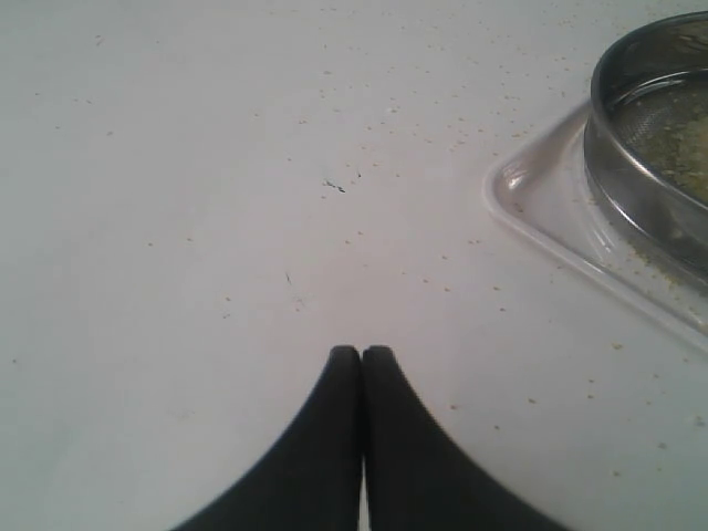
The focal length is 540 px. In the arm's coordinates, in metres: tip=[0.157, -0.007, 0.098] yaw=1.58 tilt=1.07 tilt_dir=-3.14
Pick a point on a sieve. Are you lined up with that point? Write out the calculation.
Sieve: pixel (645, 141)
Going straight down, the gripper lands at: (351, 518)
Error right in the picture ≈ 0.170 m
Error up in the picture ≈ 0.201 m
Picture right, in the arm's axes = (cos(yaw), sin(yaw)) = (cos(1.58), sin(1.58)) = (-0.009, 1.000)
Picture up, in the arm's axes = (-sin(yaw), cos(yaw)) = (-1.000, -0.009)
Move = error right × picture right + error up × picture up = 0.170 × (-0.009, 1.000) + 0.201 × (-1.000, -0.009) = (-0.203, 0.168) m
Target = tip + move = (0.157, -0.007) + (-0.203, 0.168) = (-0.046, 0.161) m
Distance to move = √((-0.203)² + 0.168²) = 0.264 m
Lined up (within 0.02 m)? 0.264 ≥ 0.02, so no
